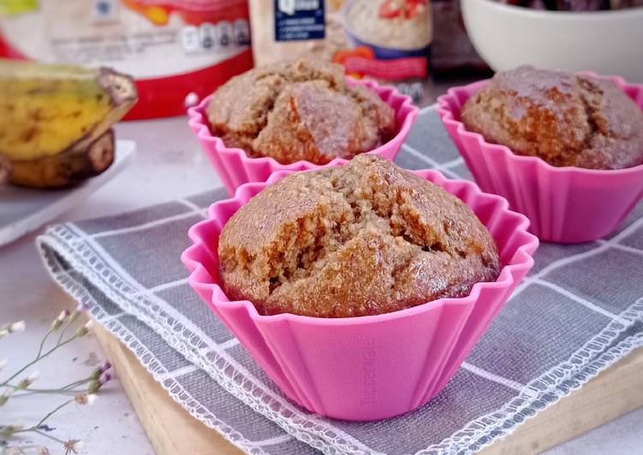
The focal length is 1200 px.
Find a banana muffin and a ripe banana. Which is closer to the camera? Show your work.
Banana muffin: at (352, 245), depth ≈ 25.7 cm
Ripe banana: at (65, 165), depth ≈ 35.5 cm
Comparison: 25.7 < 35.5
Answer: banana muffin
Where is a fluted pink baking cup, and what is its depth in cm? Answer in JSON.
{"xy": [366, 342], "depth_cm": 24.8}
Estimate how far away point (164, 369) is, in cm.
28.6
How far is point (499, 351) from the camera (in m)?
0.290
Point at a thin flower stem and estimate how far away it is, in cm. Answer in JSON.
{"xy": [55, 390], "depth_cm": 28.3}
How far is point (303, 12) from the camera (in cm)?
43.1
